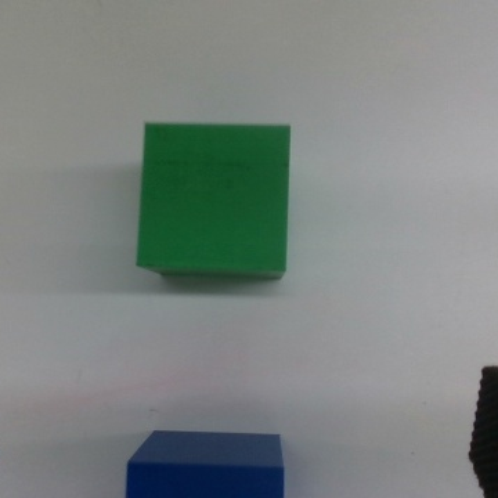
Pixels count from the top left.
the green cube at pixel <216, 201> width (real) (centimeters) = 5
d(the green cube at pixel <216, 201>, the blue cube at pixel <205, 465>) (centimeters) = 8
the green cube at pixel <216, 201> range from camera (centimeters) = 20
the blue cube at pixel <205, 465> camera range (centimeters) = 19
